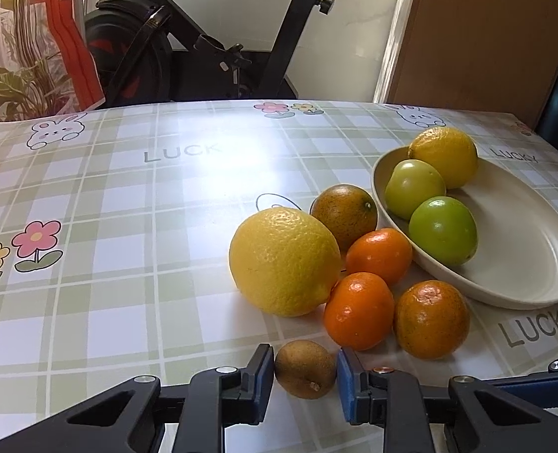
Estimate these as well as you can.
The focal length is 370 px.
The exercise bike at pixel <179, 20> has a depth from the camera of 929 mm.
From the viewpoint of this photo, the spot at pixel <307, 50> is 1176 mm away.
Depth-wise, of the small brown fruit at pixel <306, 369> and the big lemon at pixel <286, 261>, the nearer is the small brown fruit.
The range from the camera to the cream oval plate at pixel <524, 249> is 263 mm.
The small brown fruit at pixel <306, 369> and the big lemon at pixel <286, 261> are 52 mm apart.
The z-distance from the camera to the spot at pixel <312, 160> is 333 mm.
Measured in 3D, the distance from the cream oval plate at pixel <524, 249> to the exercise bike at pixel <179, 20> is 1032 mm.
